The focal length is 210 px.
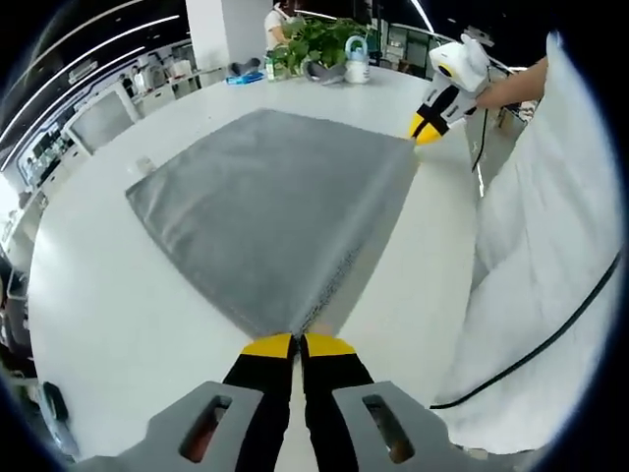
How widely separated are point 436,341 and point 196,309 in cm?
20.5

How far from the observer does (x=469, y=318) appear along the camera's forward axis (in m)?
0.135

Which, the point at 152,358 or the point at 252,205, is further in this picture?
the point at 252,205

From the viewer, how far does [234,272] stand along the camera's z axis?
0.175 metres

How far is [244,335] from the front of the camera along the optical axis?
0.469ft

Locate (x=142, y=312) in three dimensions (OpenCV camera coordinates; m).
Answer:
(-0.162, 0.072, 0.148)

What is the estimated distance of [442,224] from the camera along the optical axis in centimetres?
20.4

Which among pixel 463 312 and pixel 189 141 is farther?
pixel 189 141

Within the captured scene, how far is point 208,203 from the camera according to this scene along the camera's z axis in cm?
22.8

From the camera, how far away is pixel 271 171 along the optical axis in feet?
0.848

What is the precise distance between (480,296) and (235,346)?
0.219m

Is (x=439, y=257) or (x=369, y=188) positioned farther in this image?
(x=369, y=188)

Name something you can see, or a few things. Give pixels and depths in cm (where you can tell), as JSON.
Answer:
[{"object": "white round table", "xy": [108, 324]}, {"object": "grey terry-cloth towel", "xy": [265, 211], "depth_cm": 21.6}, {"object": "small pale jug", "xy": [356, 61]}, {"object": "potted green plant", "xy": [310, 43]}]

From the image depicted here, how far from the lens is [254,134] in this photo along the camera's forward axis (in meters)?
0.331

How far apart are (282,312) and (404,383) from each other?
0.368ft

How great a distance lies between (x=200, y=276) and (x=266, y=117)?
35.7 centimetres

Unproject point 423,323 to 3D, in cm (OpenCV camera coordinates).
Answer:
(9.7, 7.0, 14.3)

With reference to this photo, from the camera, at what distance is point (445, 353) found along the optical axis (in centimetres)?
12.4
